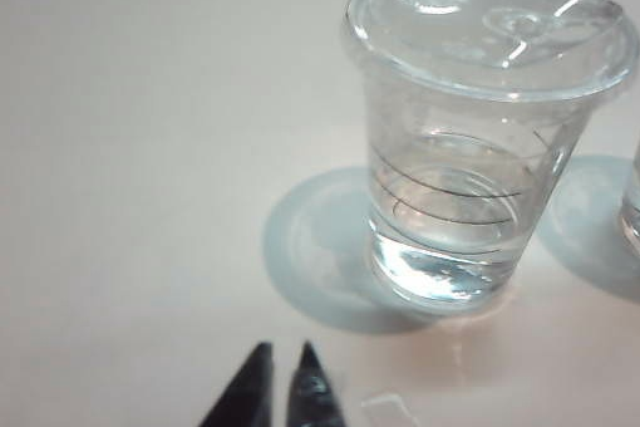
- fingers to the wider cup forward along the approach axis: 9.0 centimeters
- hand lateral shift for the wider cup: 5.2 centimeters to the right
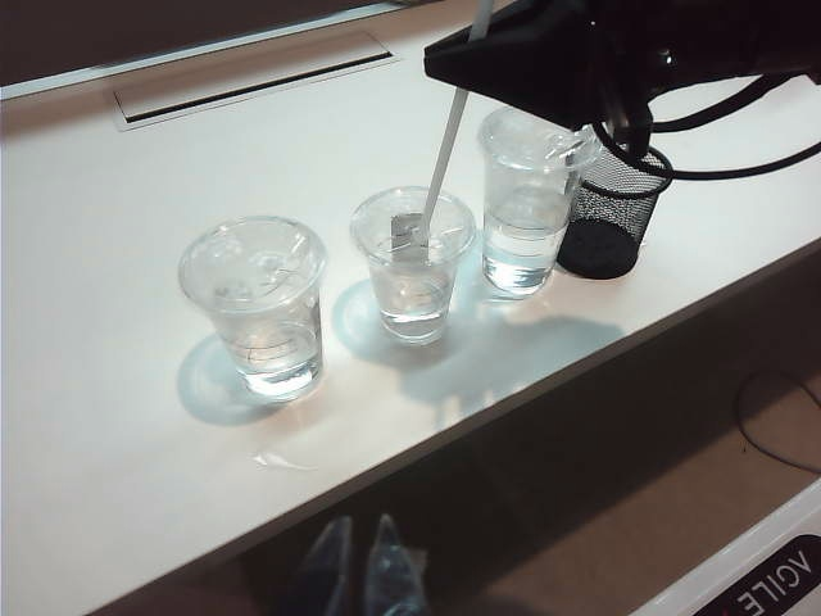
- fingers to the small cup at (413, 263) forward along the approach axis: 32.4 centimeters
